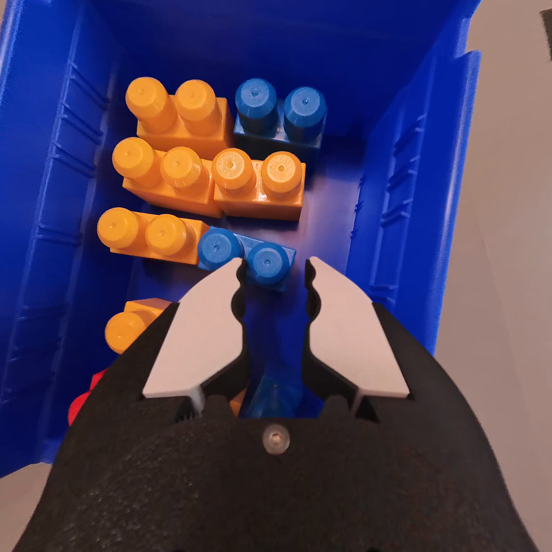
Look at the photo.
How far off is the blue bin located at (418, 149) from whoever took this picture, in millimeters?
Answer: Roughly 123 mm from the viewpoint.
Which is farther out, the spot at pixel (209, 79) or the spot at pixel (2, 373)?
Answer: That's the spot at pixel (209, 79).
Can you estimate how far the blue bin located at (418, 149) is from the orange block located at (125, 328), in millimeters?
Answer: It comes to 197 mm.
